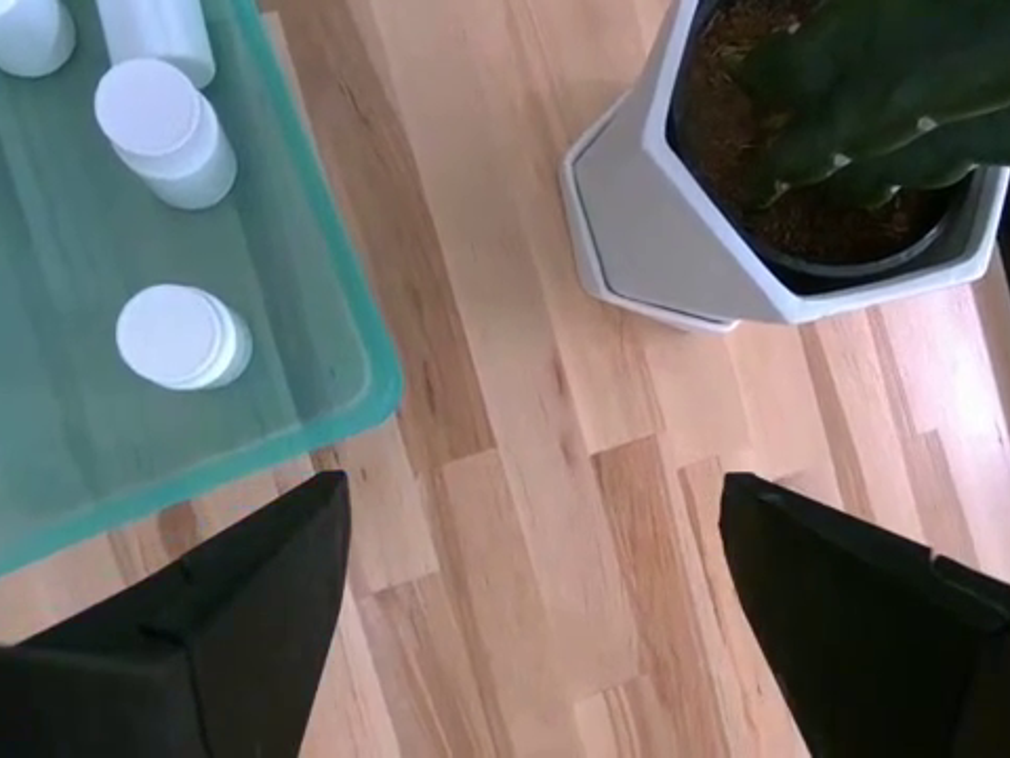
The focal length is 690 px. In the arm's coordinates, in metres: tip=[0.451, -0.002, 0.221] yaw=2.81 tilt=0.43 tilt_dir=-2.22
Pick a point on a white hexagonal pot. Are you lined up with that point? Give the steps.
White hexagonal pot: at (668, 262)
Going straight down, the gripper lands at: (439, 439)
Offset right in the picture ≈ 0.079 m
Offset up in the picture ≈ 0.069 m
Picture right, in the arm's axes = (cos(yaw), sin(yaw)) = (cos(2.81), sin(2.81)) = (-0.946, 0.326)
Picture up, in the arm's axes = (-sin(yaw), cos(yaw)) = (-0.326, -0.946)
Move = offset right × picture right + offset up × picture up = 0.079 × (-0.946, 0.326) + 0.069 × (-0.326, -0.946) = (-0.097, -0.040) m
New position = tip + move = (0.451, -0.002) + (-0.097, -0.040) = (0.354, -0.042) m
Distance to move = √((-0.097)² + (-0.040)²) = 0.105 m
Lined up (within 0.02 m)? 0.105 ≥ 0.02, so no
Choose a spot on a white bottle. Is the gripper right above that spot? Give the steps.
White bottle: at (158, 41)
Going straight down, the gripper lands at: (439, 439)
Offset right in the picture ≈ -0.119 m
Offset up in the picture ≈ 0.163 m
Picture right, in the arm's axes = (cos(yaw), sin(yaw)) = (cos(2.81), sin(2.81)) = (-0.946, 0.326)
Picture up, in the arm's axes = (-sin(yaw), cos(yaw)) = (-0.326, -0.946)
Move = offset right × picture right + offset up × picture up = -0.119 × (-0.946, 0.326) + 0.163 × (-0.326, -0.946) = (0.059, -0.193) m
New position = tip + move = (0.451, -0.002) + (0.059, -0.193) = (0.510, -0.195) m
Distance to move = √(0.059² + (-0.193)²) = 0.202 m
Lined up (within 0.02 m)? 0.202 ≥ 0.02, so no
